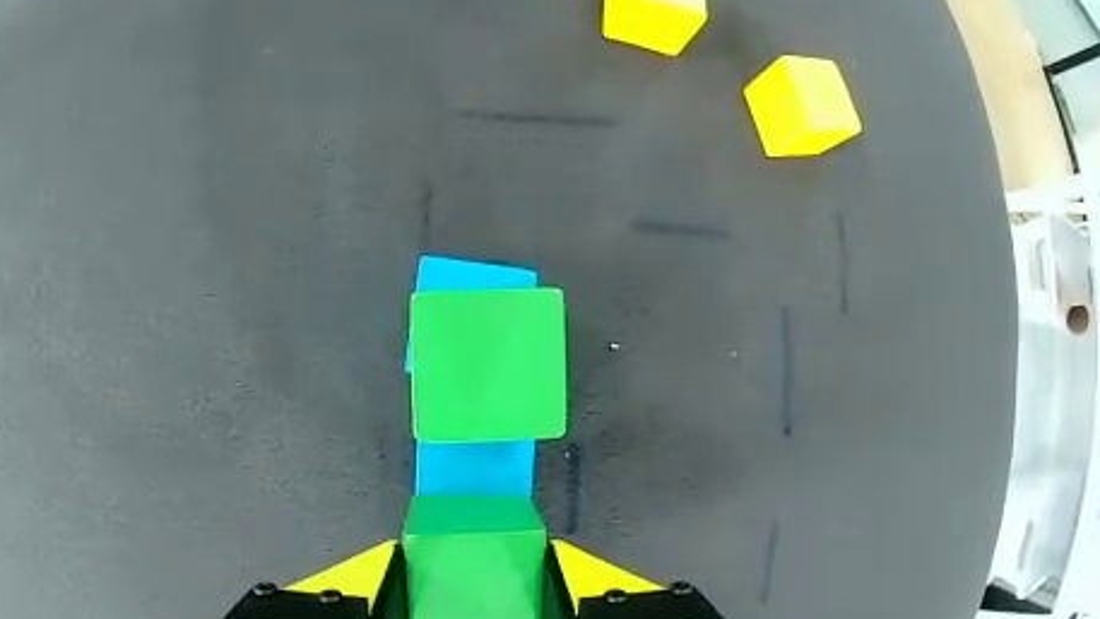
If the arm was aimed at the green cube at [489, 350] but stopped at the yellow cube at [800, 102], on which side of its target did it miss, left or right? right
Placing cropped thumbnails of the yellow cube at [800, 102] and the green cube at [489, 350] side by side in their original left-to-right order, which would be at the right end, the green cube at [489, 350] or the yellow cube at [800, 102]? the yellow cube
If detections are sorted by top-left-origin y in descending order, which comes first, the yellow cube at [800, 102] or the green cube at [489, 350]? the green cube
